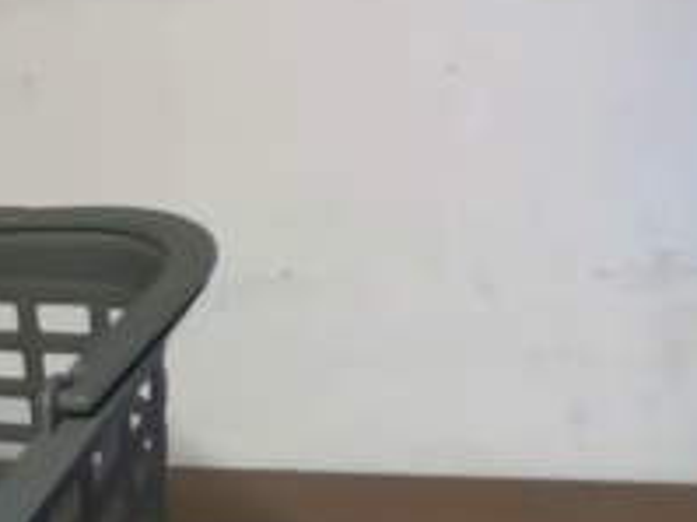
How far is the point at (222, 516) from me, looking through this camera?
(A) 14 inches
(B) 7 inches
(C) 30 inches
(D) 3 inches
C
Work out how far the point at (537, 26) is from the camera's viewpoint.
(A) 15 inches
(B) 27 inches
B
Say the depth of the point at (684, 366).
(A) 16 inches
(B) 30 inches
(C) 9 inches
B
